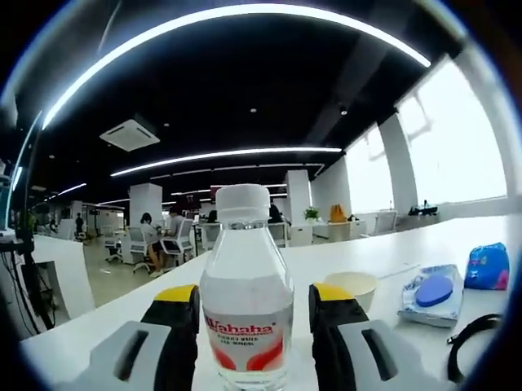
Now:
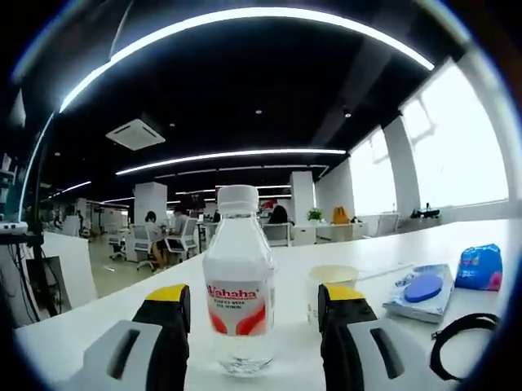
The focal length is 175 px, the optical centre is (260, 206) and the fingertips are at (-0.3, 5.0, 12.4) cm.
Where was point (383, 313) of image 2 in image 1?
[396, 320]
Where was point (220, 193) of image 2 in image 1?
[219, 195]
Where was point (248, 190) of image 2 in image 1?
[256, 193]
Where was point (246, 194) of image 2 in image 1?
[254, 198]
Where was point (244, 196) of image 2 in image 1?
[251, 201]
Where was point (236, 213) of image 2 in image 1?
[242, 223]
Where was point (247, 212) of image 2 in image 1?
[256, 220]
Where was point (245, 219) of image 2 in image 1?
[254, 230]
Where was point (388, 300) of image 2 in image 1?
[402, 307]
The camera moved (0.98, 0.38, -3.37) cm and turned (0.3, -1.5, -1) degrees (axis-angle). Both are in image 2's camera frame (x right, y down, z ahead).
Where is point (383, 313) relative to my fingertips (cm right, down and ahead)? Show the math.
Match in image 1: (396, 320)
Lens distortion: too large to triangulate
Depth by eye: about 17.5 cm
Right of the camera: about 18.8 cm
Down from the camera: about 16.2 cm
Offset = (right, down, depth) - fingertips = (18.8, 16.2, 17.5) - (-0.3, 5.0, 12.4) = (19.1, 11.2, 5.1) cm
If I closed now, would that point be between the fingertips? no
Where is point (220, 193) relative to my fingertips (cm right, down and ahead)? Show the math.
Match in image 1: (219, 195)
Lens distortion: small
With the camera's turn undone = (219, 195) rotated by (-0.3, 1.5, 1) degrees = (224, 195)
Shift in x = 224 - 220 = 4 px, too small to triangulate
Depth by eye: about 13.3 cm
Right of the camera = (x - centre x) * depth / focal length = (220 - 260) * 13.3 / 175 = -3.0 cm
Down from the camera = (y - centre y) * depth / focal length = (193 - 206) * 13.3 / 175 = -1.0 cm
Offset = (right, down, depth) - fingertips = (-3.0, -1.0, 13.3) - (-0.3, 5.0, 12.4) = (-2.7, -6.0, 0.9) cm
If I closed now, would that point be between the fingertips? no
